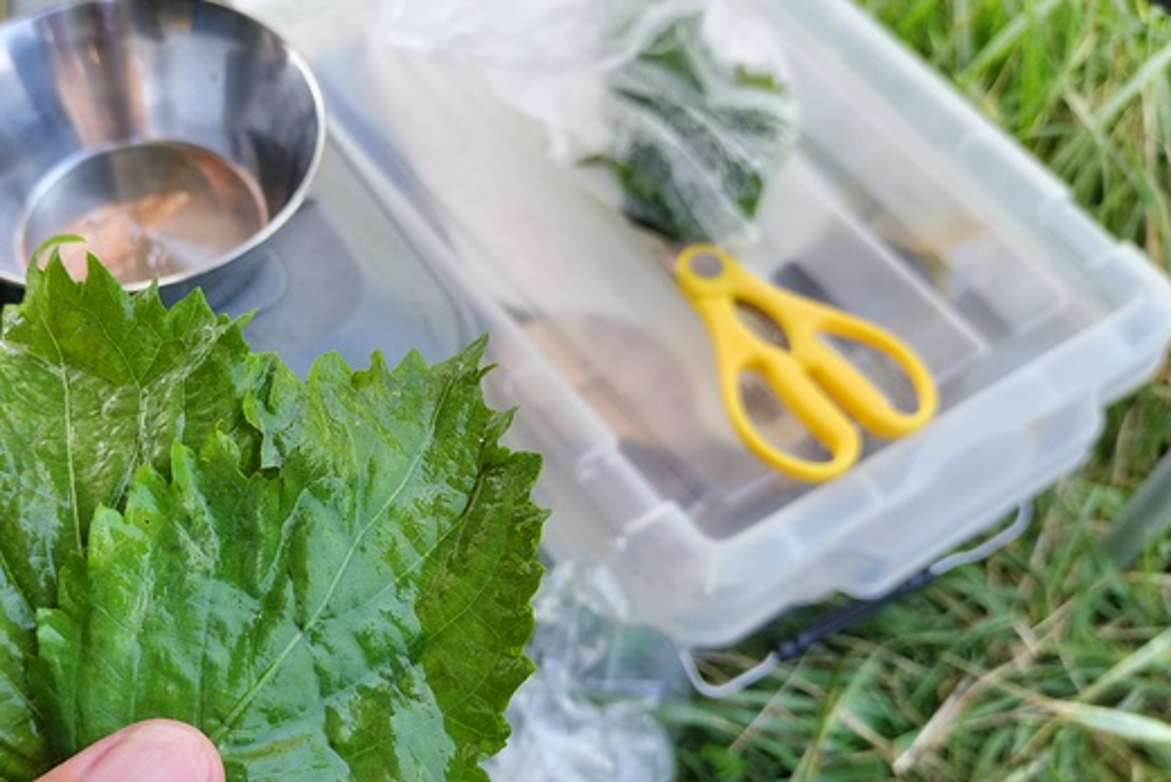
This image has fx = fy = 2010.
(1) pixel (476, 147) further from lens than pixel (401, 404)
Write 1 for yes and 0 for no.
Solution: 1
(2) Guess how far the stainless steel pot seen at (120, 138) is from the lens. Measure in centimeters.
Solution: 57.4 centimetres
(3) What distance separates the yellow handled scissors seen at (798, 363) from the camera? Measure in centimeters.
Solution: 61.7 centimetres
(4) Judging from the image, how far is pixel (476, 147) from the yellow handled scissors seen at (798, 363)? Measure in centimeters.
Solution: 14.6 centimetres
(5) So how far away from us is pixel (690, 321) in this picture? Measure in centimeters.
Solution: 65.1 centimetres
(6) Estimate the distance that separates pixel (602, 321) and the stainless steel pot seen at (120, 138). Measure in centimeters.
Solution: 17.3 centimetres
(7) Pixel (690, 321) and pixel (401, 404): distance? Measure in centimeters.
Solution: 26.4 centimetres
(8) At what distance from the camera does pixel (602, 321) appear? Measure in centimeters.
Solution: 65.5 centimetres
